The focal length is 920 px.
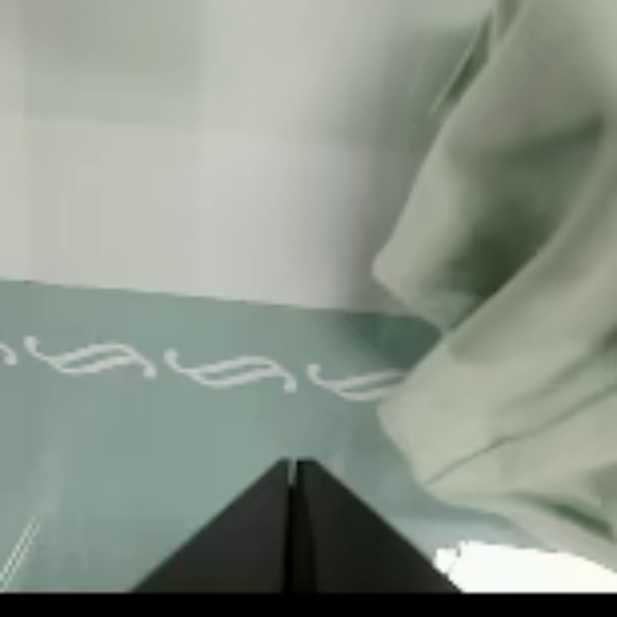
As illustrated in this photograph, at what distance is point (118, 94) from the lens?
0.212 metres

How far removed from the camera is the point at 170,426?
0.824 feet

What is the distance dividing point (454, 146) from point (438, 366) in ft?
0.172

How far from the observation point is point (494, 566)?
0.880ft

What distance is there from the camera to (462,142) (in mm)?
211

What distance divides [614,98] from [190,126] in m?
0.094

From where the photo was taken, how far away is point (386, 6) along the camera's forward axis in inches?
8.02

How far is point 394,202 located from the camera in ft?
0.737

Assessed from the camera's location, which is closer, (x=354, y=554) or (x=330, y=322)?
(x=354, y=554)

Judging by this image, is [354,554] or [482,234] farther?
[482,234]

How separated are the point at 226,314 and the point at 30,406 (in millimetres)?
62

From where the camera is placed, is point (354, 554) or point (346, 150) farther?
point (346, 150)

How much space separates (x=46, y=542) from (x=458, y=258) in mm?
145

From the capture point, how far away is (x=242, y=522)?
0.157 metres

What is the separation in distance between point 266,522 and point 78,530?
12.5 cm

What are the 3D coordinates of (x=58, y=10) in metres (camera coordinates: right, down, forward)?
(-0.056, -0.067, 0.205)

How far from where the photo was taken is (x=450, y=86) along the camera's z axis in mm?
211

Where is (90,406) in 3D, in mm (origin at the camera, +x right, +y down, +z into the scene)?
(-59, 27, 249)

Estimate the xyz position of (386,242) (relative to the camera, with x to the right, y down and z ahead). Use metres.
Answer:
(0.019, -0.017, 0.230)

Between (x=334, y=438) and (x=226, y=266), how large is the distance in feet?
0.194

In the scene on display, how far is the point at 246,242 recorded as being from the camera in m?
0.227
